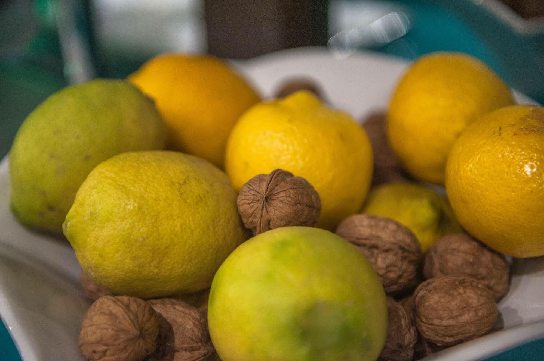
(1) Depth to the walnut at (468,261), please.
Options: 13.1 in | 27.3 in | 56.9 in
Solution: 13.1 in
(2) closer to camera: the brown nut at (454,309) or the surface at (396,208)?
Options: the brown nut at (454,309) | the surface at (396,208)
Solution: the brown nut at (454,309)
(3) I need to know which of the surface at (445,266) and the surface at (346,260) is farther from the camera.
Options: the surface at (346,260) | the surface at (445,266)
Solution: the surface at (445,266)
